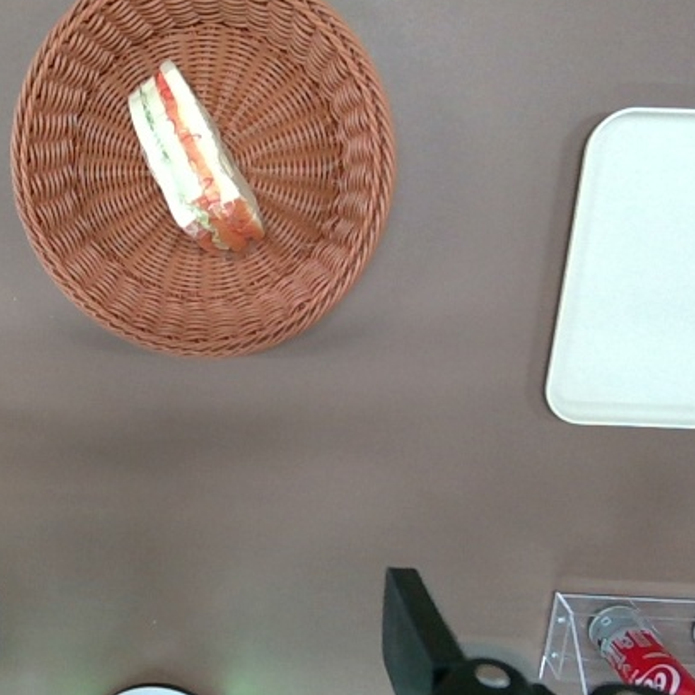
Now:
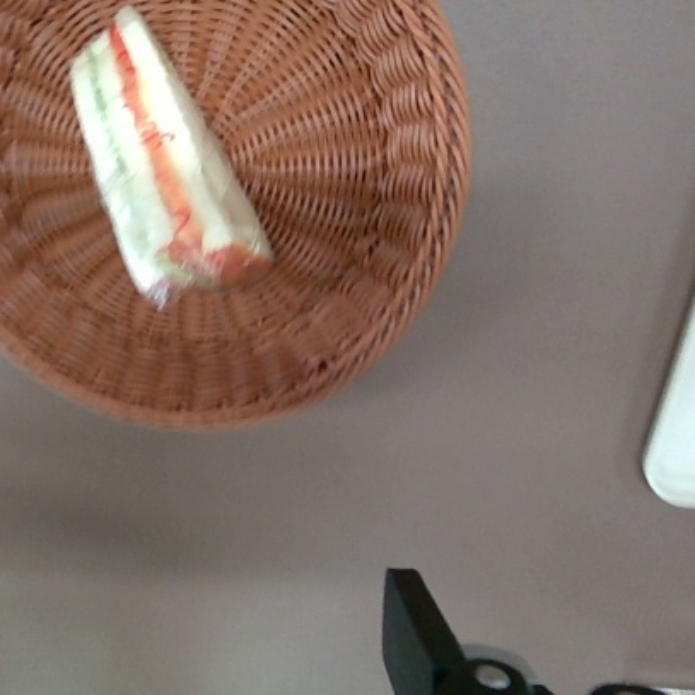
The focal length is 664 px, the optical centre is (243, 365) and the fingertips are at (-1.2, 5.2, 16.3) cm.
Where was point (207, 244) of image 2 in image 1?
[223, 199]
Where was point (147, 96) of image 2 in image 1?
[183, 112]
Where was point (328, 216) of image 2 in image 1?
[303, 203]
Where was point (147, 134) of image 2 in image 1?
[183, 135]
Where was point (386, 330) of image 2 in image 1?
[345, 277]
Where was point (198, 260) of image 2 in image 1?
[218, 209]
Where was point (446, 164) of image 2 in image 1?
[379, 159]
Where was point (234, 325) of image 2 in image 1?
[237, 284]
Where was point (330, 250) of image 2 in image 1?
[305, 228]
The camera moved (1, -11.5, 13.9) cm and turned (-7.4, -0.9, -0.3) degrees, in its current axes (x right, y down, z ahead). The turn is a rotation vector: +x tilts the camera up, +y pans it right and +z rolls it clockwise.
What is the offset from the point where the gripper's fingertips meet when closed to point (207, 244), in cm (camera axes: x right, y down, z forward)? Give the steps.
Match in image 1: (223, 199)
Lens distortion: small
Corrected for the turn = (223, 199) rotated by (7.4, 0.9, 0.3) degrees = (234, 104)
Disparity in y = 104 - 244 = -140 px
Pixels from centre = 104 - 365 = -261 px
Depth = (focal length * move down - pixels from centre * move ahead) / disparity = (664 * (-11.5) - (-261) * 13.9) / (-140) = (-7636 - (-3627.9)) / (-140) = -4008.1 / (-140) = 28.6 cm
Right of the camera = (x - centre x) * depth / focal length = (207 - 243) * 28.6 / 664 = -1.6 cm
Down from the camera = (y - centre y) * depth / focal length = (244 - 365) * 28.6 / 664 = -5.2 cm
Offset = (right, down, depth) - fingertips = (-1.6, -5.2, 28.6) - (-1.2, 5.2, 16.3) = (-0.4, -10.4, 12.3) cm
Would closing now pinch that exact spot? no
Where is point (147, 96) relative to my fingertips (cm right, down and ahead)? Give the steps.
Match in image 1: (183, 112)
Lens distortion: small
Corrected for the turn = (183, 112) rotated by (7.4, 0.9, 0.3) degrees = (192, 8)
Disparity in y = 8 - 96 = -88 px
Pixels from centre = 8 - 365 = -357 px
Depth = (focal length * move down - pixels from centre * move ahead) / disparity = (664 * (-11.5) - (-357) * 13.9) / (-88) = (-7636 - (-4962.3)) / (-88) = -2673.7 / (-88) = 30.4 cm
Right of the camera = (x - centre x) * depth / focal length = (147 - 243) * 30.4 / 664 = -4.4 cm
Down from the camera = (y - centre y) * depth / focal length = (96 - 365) * 30.4 / 664 = -12.3 cm
Offset = (right, down, depth) - fingertips = (-4.4, -12.3, 30.4) - (-1.2, 5.2, 16.3) = (-3.2, -17.5, 14.1) cm
Would closing now pinch that exact spot? no
